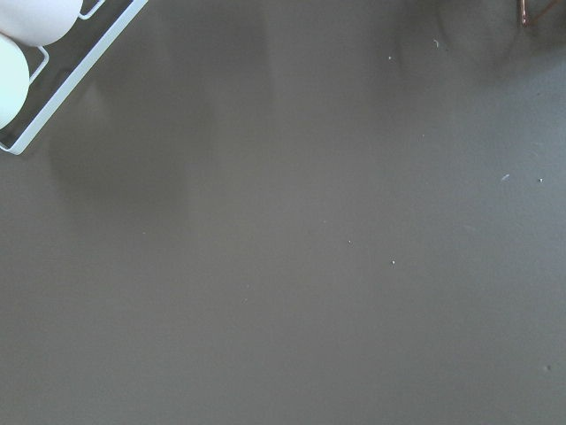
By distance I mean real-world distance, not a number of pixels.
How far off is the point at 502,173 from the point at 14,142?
425mm

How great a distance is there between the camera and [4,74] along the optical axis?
265 mm

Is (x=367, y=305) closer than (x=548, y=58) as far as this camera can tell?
Yes

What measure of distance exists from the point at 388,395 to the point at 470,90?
27.6 centimetres

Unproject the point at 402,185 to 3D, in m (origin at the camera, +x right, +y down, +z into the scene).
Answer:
(0.105, -0.026, 0.360)

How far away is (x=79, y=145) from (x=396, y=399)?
0.34 meters

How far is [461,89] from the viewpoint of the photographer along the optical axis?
370 mm

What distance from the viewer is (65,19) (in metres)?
0.28

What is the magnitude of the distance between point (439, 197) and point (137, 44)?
0.30 meters

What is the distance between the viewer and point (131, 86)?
0.36 metres

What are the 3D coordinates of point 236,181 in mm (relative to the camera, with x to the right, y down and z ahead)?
(-40, -29, 356)

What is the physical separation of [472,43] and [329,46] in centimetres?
13.2

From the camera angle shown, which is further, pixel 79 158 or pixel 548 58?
pixel 548 58

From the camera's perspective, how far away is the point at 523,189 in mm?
364

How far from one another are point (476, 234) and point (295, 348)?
18.5 cm

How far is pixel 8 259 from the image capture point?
13.49 inches

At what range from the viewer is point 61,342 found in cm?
33.8

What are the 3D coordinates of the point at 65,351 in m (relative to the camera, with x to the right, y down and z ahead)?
(-0.180, 0.113, 0.338)

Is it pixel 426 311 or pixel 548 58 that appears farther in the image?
pixel 548 58

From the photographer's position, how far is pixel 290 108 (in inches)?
14.28

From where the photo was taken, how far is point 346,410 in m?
0.34
